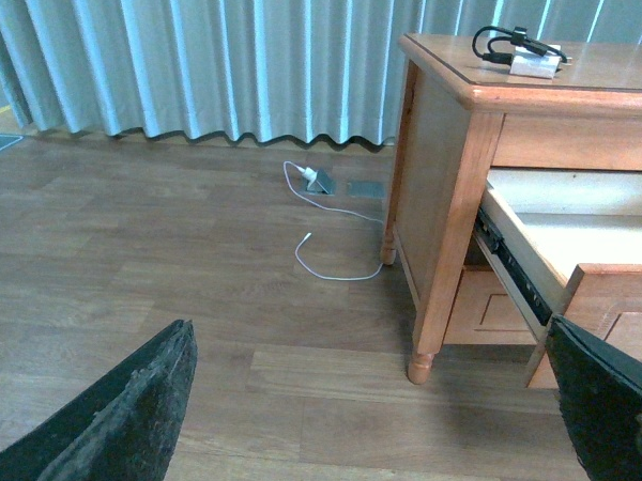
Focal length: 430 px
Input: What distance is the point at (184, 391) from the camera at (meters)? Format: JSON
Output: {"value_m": 0.09}
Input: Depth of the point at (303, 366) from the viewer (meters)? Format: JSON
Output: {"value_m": 0.77}
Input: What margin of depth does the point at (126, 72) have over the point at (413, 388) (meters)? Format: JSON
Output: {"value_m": 0.82}
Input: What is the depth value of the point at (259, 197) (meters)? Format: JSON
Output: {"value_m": 1.32}
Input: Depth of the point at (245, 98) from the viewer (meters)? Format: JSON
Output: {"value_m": 1.57}
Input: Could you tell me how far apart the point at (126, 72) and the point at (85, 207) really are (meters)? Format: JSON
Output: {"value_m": 0.61}
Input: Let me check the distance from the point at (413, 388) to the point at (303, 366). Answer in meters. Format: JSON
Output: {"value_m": 0.20}
